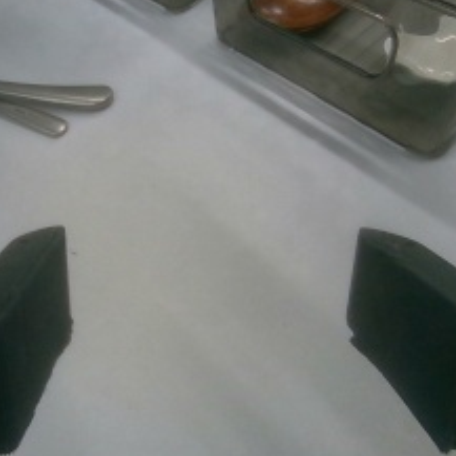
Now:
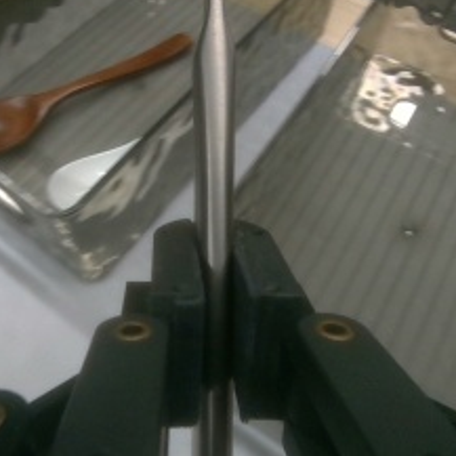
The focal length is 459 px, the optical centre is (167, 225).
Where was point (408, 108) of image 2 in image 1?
out of view
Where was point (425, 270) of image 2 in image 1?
out of view
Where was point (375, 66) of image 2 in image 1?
out of view
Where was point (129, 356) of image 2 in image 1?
on the gripper
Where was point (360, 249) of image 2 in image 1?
out of view
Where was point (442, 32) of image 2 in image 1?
out of view
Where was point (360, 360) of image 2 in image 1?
on the gripper
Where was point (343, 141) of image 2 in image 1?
out of view
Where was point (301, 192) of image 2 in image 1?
out of view
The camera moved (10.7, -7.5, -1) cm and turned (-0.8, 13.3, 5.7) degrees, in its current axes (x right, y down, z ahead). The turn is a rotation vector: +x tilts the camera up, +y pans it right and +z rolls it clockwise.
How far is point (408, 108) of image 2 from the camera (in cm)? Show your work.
Match in image 1: out of view, so can't triangulate
Estimated depth ≈ 30.1 cm
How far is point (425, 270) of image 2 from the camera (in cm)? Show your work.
Match in image 1: out of view, so can't triangulate
Estimated depth ≈ 24.6 cm
